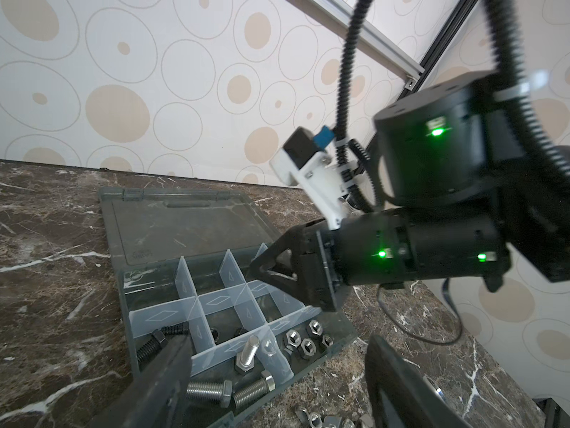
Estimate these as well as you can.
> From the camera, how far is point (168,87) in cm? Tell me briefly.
From where the picture was taken, point (168,87) is about 47.3 cm away.
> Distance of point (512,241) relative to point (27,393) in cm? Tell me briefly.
A straight line from point (27,393) to point (512,241) would be 41.4 cm long.
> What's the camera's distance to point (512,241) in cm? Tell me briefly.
The estimated depth of point (512,241) from the camera is 16.2 cm.
